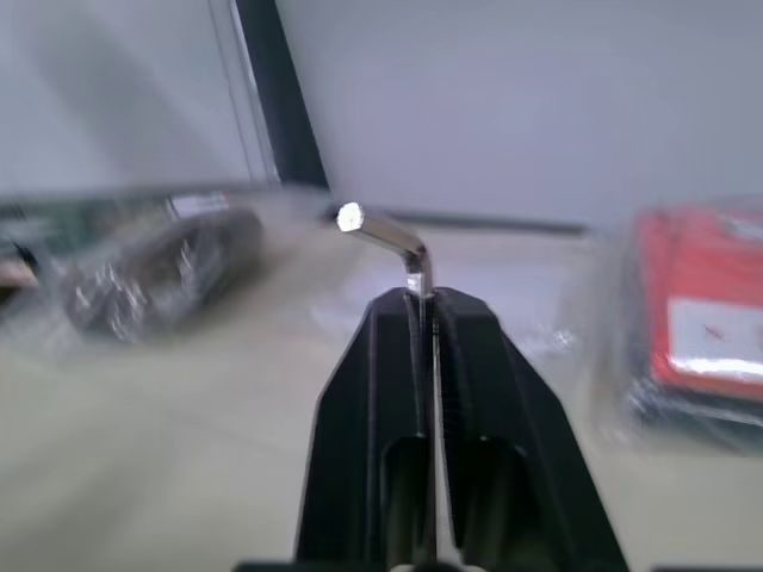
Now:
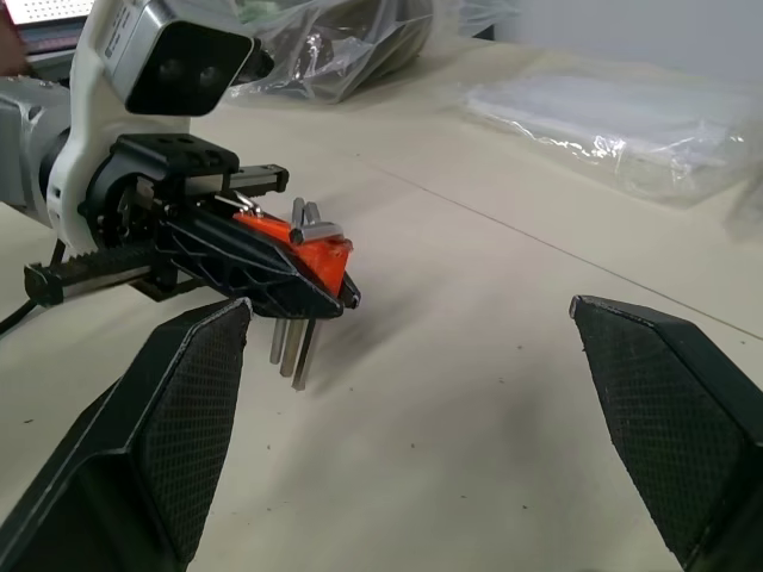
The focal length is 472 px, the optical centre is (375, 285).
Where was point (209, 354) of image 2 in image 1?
on the gripper
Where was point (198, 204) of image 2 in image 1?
out of view
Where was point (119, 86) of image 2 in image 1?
out of view
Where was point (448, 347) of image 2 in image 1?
out of view
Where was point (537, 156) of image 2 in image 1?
hidden
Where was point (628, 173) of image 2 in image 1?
hidden
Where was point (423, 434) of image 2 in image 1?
out of view
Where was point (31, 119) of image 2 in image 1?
out of view
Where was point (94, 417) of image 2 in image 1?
on the gripper
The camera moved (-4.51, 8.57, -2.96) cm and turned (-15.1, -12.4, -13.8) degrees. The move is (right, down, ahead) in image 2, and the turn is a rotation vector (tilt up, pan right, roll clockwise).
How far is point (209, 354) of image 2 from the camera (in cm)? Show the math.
Same point in image 1: it moves with the camera, so can't triangulate
Depth: about 7.8 cm
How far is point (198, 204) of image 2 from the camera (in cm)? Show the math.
Same point in image 1: out of view, so can't triangulate
Depth: about 17.9 cm
